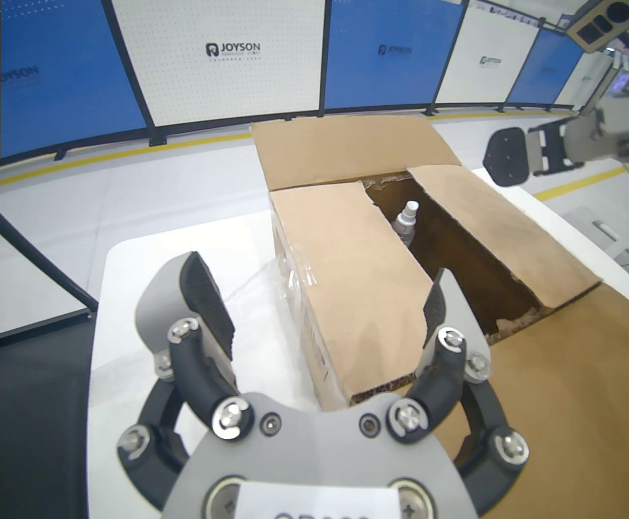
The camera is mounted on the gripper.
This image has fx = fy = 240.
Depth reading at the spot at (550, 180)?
From the viewpoint of this photo, the spot at (550, 180) is 2.06 m away.

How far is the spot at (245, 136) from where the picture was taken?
In this image, the depth of the spot at (245, 136) is roughly 2.08 m.

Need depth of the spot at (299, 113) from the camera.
As far as I can tell, the spot at (299, 113) is 2.25 m from the camera.

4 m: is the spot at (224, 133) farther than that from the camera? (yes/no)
no

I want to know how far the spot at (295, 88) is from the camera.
Relative to the camera, the spot at (295, 88) sits at a depth of 2.07 m.

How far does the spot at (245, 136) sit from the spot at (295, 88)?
The straight-line distance between the spot at (295, 88) and the spot at (245, 136) is 0.62 m.

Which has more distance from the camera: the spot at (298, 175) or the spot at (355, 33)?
Of the spot at (355, 33) and the spot at (298, 175), the one sitting further away is the spot at (355, 33).

